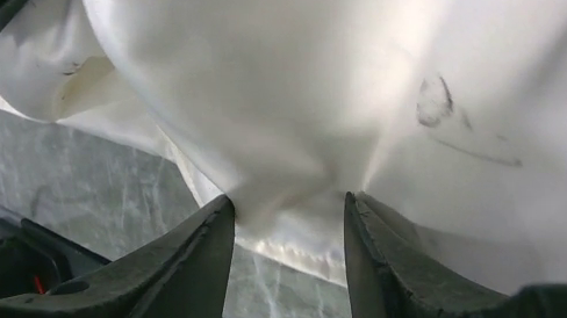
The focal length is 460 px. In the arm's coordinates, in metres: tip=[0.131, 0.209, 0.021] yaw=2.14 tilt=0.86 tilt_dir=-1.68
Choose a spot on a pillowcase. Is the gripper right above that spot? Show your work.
Pillowcase: pixel (330, 27)
Where the gripper would land: (309, 197)
Error right in the picture ≈ 0.007 m
Error up in the picture ≈ 0.057 m
Picture right, in the arm's axes = (cos(yaw), sin(yaw)) = (cos(2.14), sin(2.14)) = (-0.539, 0.842)
Picture up, in the arm's axes = (-sin(yaw), cos(yaw)) = (-0.842, -0.539)
Move = error right · picture right + error up · picture up = 0.007 · (-0.539, 0.842) + 0.057 · (-0.842, -0.539) = (-0.052, -0.025) m
New position = tip + move = (0.131, 0.209) + (-0.052, -0.025) = (0.079, 0.184) m
Distance to move = √((-0.052)² + (-0.025)²) = 0.058 m
Lined up (within 0.02 m)? 0.058 ≥ 0.02, so no
